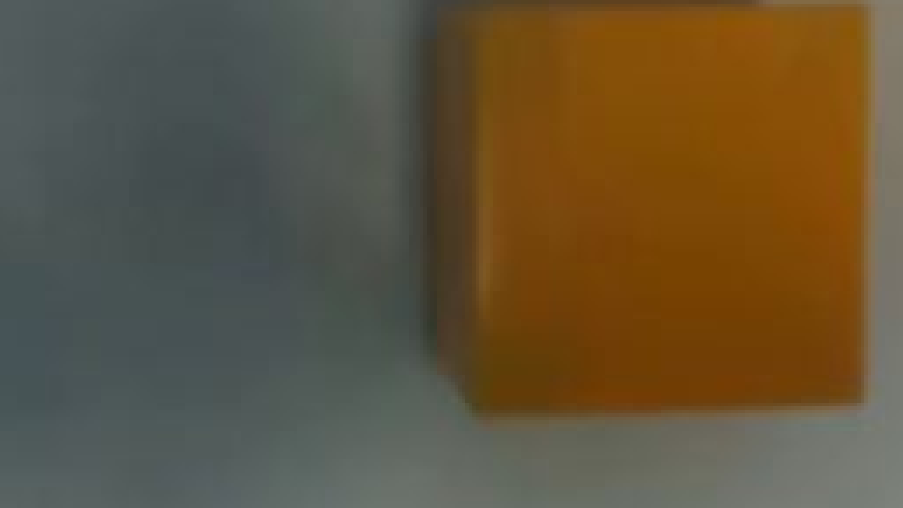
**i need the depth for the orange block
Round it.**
9 inches.

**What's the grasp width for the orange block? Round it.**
2 inches.

